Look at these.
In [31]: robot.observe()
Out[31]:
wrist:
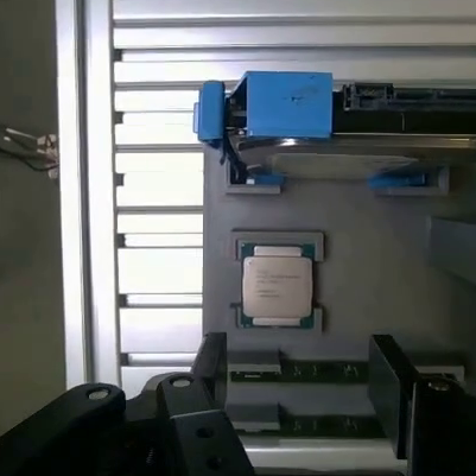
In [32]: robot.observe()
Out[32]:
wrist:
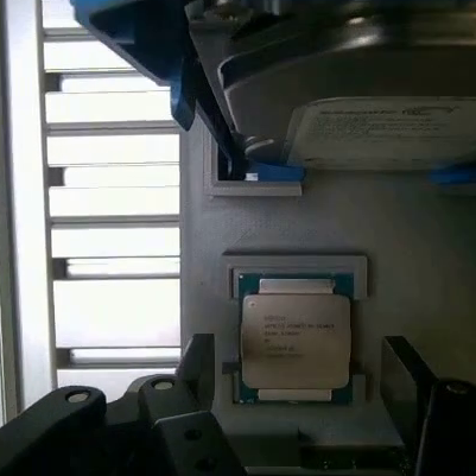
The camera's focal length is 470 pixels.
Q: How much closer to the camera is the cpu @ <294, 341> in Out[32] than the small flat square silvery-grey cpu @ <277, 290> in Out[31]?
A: 10.3 cm.
